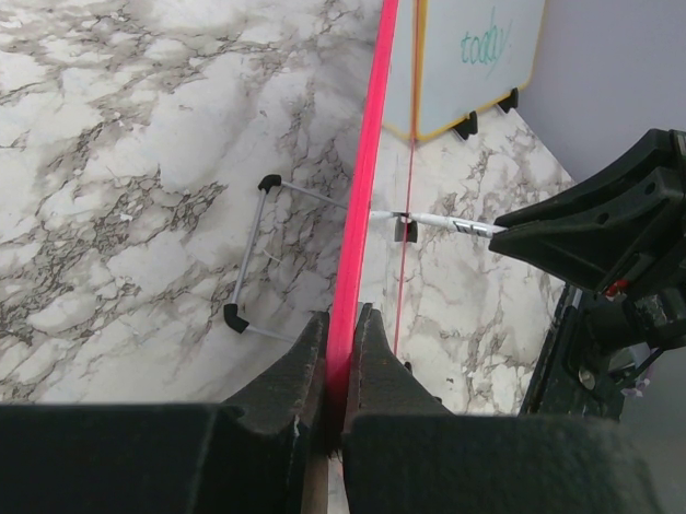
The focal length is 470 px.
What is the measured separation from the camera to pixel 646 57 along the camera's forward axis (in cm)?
67.8

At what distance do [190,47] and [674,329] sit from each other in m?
0.602

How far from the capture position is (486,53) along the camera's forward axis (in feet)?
2.040

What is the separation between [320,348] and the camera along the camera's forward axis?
0.365 ft

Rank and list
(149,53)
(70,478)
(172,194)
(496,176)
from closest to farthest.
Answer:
(70,478)
(172,194)
(149,53)
(496,176)

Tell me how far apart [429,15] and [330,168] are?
19.3cm

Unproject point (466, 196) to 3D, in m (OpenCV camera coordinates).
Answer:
(0.163, -0.079, 0.613)

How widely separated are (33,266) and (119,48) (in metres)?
0.214

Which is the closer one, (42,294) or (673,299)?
(42,294)

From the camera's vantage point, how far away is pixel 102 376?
0.313 m

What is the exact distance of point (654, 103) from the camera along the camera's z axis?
70.2 cm

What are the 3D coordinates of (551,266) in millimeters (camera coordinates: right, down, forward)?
(150, 7, 330)

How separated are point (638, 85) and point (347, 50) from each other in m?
0.462

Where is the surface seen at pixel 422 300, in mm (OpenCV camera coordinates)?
(85, 46, 495)

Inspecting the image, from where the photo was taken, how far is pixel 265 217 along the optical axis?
0.428 meters

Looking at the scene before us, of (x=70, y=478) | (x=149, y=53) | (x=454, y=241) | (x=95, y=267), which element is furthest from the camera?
(x=454, y=241)

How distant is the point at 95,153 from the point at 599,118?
74.0 centimetres

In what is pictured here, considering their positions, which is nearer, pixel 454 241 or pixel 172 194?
pixel 172 194

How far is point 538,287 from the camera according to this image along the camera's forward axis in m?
0.616

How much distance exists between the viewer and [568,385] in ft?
1.808

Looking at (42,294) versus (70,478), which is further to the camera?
(42,294)

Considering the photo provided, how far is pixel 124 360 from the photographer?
1.060 ft

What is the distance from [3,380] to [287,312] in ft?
0.633
